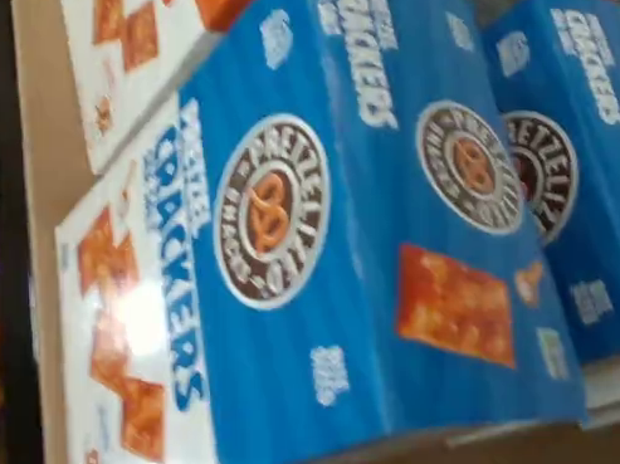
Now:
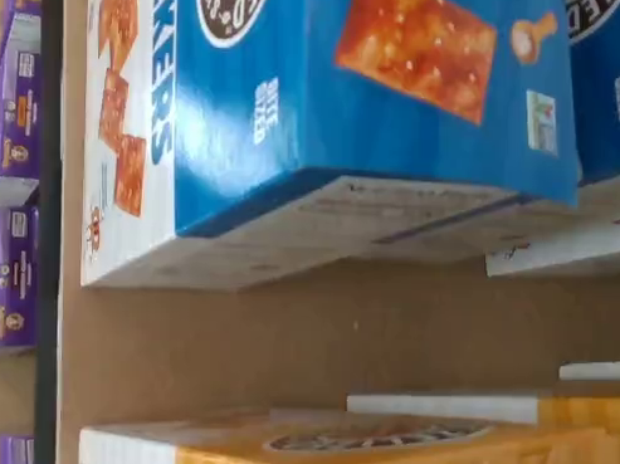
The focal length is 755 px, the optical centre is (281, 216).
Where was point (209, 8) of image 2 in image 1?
[236, 271]
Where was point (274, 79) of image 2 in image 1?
[336, 347]
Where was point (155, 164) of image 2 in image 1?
[181, 410]
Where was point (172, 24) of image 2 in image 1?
[190, 281]
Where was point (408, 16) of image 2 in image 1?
[443, 286]
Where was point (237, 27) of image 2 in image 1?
[275, 292]
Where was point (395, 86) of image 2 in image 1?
[448, 347]
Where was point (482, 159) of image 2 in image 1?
[522, 398]
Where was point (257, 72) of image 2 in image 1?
[309, 336]
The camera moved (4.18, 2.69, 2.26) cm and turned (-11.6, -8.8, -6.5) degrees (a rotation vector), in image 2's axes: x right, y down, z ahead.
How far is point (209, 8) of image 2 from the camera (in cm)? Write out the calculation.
Match in image 1: (236, 271)
Lens distortion: small
Without the rotation = (236, 271) rotated by (11.6, 8.8, 6.5) degrees = (355, 119)
Disparity in x = 355 - 209 = 146 px
Pixels from centre = 355 - 281 = 74 px
Depth = (focal length * move right - pixels from centre * move ahead) / disparity = (755 * 4.18 - 74 * 2.26) / 146 = (3155.9 - 167.24) / 146 = 2988.66 / 146 = 20.5 cm
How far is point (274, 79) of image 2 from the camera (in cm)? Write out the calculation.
Match in image 1: (336, 347)
Lens distortion: small
Without the rotation = (336, 347) rotated by (11.6, 8.8, 6.5) degrees = (446, 206)
Disparity in x = 446 - 274 = 172 px
Pixels from centre = 446 - 281 = 165 px
Depth = (focal length * move right - pixels from centre * move ahead) / disparity = (755 * 4.18 - 165 * 2.26) / 172 = (3155.9 - 372.9) / 172 = 2783 / 172 = 16.2 cm
